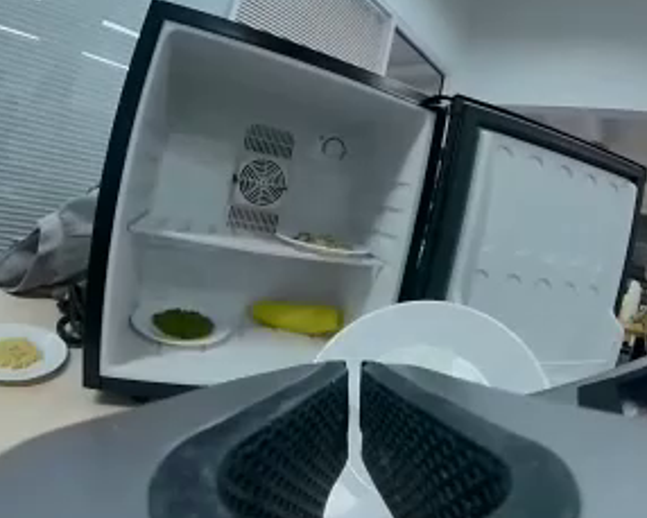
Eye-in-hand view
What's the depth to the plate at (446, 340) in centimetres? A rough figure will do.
21 cm
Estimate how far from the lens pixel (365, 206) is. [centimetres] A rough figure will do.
57 cm
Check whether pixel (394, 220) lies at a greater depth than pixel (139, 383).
yes
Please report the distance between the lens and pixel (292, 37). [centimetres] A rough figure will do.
148 cm
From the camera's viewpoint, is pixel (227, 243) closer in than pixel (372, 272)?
yes
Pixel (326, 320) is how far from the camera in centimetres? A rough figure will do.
59 cm
